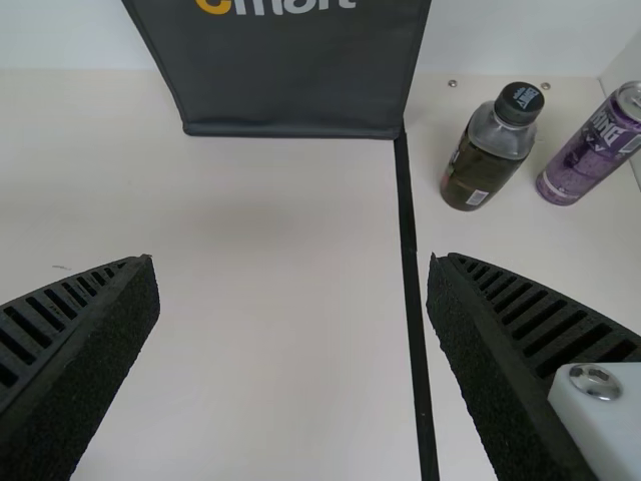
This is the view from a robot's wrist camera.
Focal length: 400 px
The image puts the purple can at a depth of 0.390 meters.
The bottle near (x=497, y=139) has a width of 0.064 meters.
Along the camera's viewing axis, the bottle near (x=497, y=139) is 0.378 meters out.
